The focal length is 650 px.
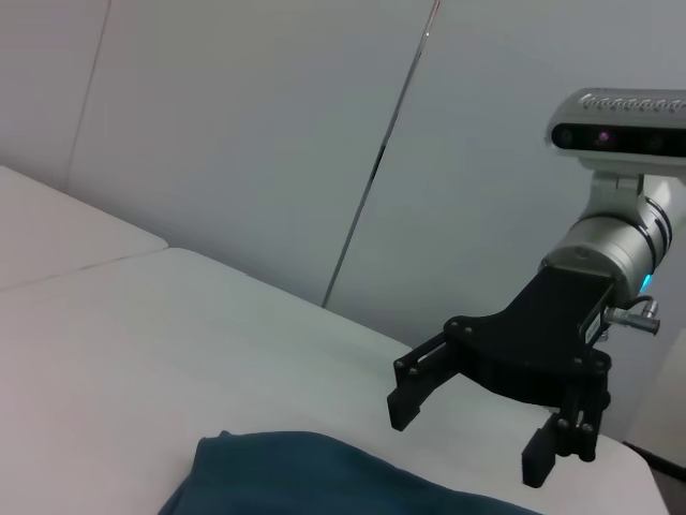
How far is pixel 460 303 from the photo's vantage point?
2.549ft

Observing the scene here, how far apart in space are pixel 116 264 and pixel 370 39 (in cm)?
37.6

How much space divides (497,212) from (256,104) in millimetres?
317

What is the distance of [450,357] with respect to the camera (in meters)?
0.358

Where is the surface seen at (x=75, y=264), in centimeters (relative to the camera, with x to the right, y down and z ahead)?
(-25.9, 0.2, 65.3)

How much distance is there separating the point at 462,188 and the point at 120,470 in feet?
1.645

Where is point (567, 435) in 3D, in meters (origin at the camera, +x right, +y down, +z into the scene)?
(0.105, 0.079, 0.300)

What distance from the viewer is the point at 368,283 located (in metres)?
0.803

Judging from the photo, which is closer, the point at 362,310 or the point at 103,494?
the point at 103,494

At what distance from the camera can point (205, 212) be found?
2.774 feet

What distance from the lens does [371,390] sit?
2.000 feet

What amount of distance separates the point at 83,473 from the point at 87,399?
0.078m

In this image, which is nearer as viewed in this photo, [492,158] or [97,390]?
[97,390]

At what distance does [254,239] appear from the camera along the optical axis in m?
0.834

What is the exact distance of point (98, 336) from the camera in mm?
527

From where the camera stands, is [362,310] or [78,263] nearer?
[78,263]

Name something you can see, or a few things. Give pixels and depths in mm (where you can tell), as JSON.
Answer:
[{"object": "shirt", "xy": [301, 472]}, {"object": "pale wall", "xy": [268, 107], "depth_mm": 795}]

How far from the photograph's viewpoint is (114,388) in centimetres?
46.1
